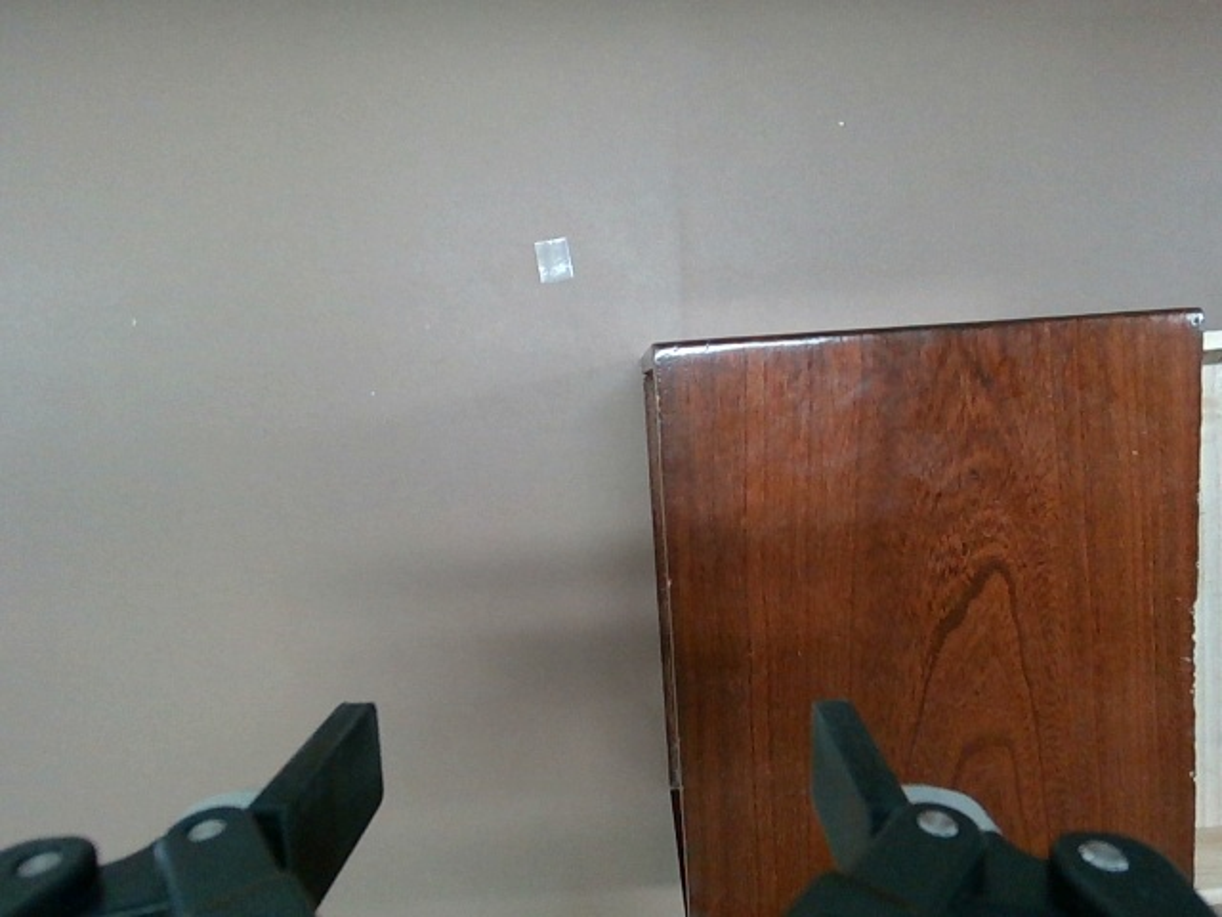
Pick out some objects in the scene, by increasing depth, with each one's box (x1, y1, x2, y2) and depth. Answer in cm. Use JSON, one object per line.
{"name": "brown wooden box", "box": [645, 311, 1201, 917], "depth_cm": 35.1}
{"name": "small clear tape piece", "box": [535, 237, 575, 283], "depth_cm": 54.0}

